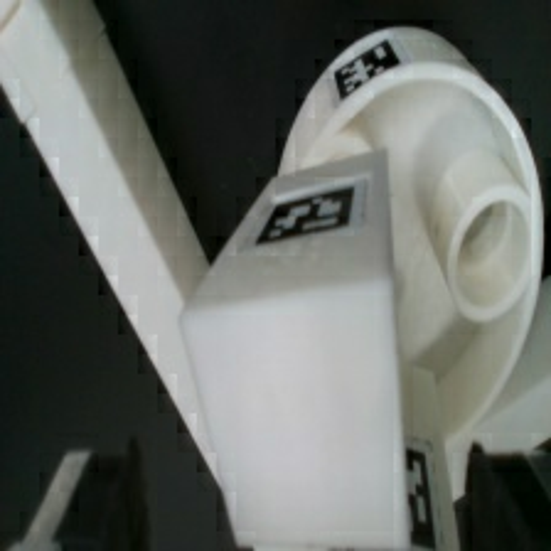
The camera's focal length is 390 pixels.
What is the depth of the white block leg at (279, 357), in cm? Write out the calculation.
True size ≈ 3.3 cm
Opposite edges: (192, 363), (394, 351)
Size in the image = √((394 - 192)² + (363 - 351)²) = 202 px
Depth = focal length × true size / size in the image = 390 × 3.3 / 202 = 6.4 cm
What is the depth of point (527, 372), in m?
0.17
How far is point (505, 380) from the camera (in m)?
0.16
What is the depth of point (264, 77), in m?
0.15
